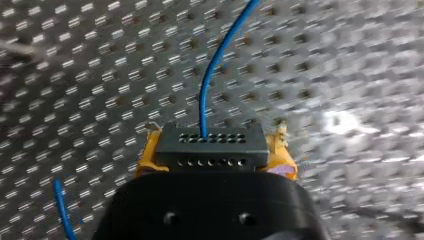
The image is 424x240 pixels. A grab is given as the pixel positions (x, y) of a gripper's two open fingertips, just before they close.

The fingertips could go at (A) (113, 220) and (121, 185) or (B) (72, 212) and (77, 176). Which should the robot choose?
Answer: B

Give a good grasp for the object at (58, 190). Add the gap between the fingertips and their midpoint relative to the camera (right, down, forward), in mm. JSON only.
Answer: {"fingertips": [[59, 221], [71, 165]], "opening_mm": 43, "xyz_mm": [-107, 51, 220]}

